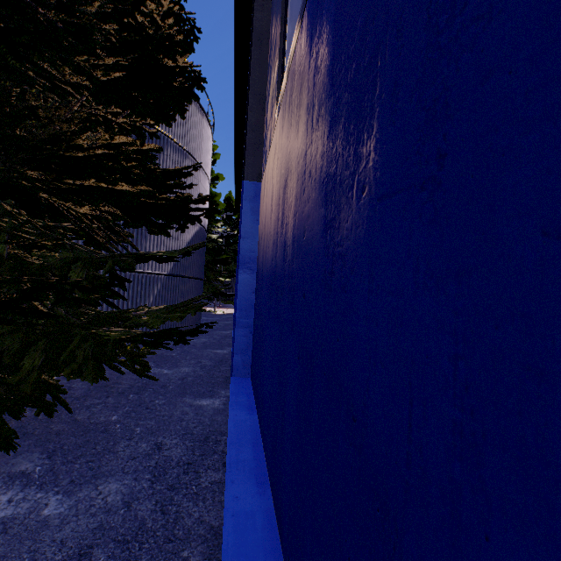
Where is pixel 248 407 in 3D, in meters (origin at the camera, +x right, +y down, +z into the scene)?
(-0.60, 2.39, 5.29)

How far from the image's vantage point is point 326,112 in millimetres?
1833

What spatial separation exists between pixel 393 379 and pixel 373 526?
537mm

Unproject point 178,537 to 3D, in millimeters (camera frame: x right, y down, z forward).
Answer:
(-911, 2295, 2502)

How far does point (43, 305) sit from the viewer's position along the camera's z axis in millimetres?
3297

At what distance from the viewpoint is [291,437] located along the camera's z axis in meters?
2.27

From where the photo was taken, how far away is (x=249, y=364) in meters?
7.12

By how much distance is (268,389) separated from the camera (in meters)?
3.73

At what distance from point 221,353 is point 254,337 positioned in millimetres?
3745

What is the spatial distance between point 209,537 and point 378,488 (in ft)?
7.99

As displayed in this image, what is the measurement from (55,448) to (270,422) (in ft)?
9.65

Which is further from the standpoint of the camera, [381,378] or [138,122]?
[138,122]

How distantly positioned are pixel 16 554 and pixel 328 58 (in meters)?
4.46

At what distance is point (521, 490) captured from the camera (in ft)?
1.64

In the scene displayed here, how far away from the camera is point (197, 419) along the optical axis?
4781mm

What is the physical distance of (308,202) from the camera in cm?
218

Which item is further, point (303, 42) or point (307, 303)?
point (303, 42)

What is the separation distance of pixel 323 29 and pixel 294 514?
11.6 feet

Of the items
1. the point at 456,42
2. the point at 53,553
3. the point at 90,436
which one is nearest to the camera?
the point at 456,42

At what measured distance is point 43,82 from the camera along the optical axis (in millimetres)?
3328

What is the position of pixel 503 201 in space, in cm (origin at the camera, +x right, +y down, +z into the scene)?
(45, -16, 56)

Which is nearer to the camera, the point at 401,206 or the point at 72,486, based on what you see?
the point at 401,206

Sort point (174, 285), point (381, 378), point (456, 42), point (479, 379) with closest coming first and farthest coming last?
point (479, 379), point (456, 42), point (381, 378), point (174, 285)
